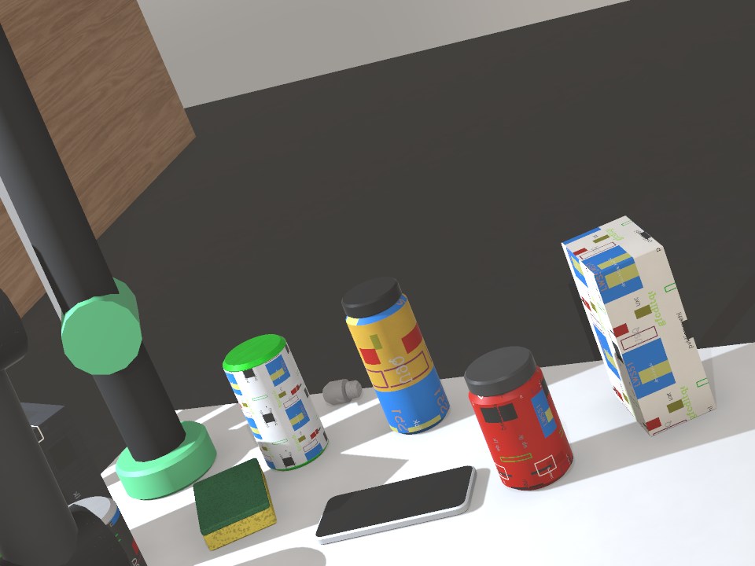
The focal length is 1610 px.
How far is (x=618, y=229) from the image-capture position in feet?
4.556

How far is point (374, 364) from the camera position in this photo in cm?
151.6

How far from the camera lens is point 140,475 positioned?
161.2 cm

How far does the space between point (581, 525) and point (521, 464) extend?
86 millimetres

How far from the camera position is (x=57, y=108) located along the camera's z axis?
5.611 metres

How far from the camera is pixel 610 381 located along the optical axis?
1.460m

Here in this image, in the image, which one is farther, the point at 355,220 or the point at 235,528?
the point at 355,220

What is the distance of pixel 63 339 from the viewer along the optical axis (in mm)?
1557

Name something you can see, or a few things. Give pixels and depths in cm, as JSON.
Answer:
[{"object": "sponge", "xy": [233, 504], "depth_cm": 149.7}, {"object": "plug", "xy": [341, 391], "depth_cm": 165.1}]

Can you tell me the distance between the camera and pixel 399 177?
5039mm

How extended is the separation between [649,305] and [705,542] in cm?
22.0

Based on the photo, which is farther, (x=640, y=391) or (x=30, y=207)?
(x=30, y=207)

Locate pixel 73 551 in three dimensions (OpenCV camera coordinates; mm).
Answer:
(-229, 202, 1210)

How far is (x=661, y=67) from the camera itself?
506.6 cm

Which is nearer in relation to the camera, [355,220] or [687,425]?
[687,425]

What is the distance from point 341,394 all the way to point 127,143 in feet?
14.689

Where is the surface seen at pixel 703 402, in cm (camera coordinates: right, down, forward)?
(27.9, 10.2, 137.6)

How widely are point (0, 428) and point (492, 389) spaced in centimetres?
40.7
